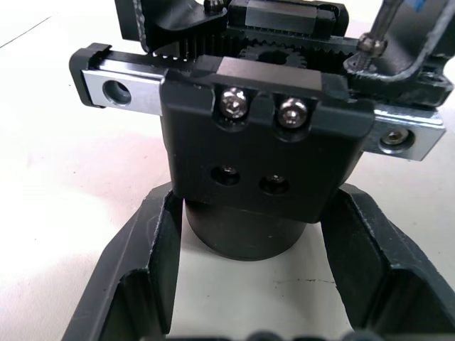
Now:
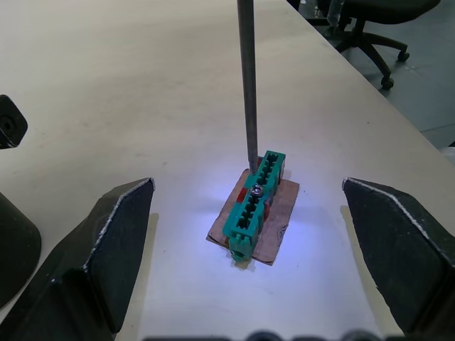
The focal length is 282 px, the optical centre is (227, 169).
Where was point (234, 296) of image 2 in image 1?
out of view
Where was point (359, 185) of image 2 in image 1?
on the gripper
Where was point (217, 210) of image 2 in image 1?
out of view
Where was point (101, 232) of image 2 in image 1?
on the gripper
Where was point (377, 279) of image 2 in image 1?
on the gripper
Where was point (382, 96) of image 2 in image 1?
out of view
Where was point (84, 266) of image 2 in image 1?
on the gripper
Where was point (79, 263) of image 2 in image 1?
on the gripper
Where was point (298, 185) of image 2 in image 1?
out of view
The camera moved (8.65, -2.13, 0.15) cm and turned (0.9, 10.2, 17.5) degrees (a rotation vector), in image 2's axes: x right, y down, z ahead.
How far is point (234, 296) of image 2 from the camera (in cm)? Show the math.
Same point in image 1: out of view, so can't triangulate
Depth by eye ≈ 9.6 cm
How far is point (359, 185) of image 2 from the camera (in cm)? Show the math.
Same point in image 1: it moves with the camera, so can't triangulate
Depth by eye ≈ 8.9 cm
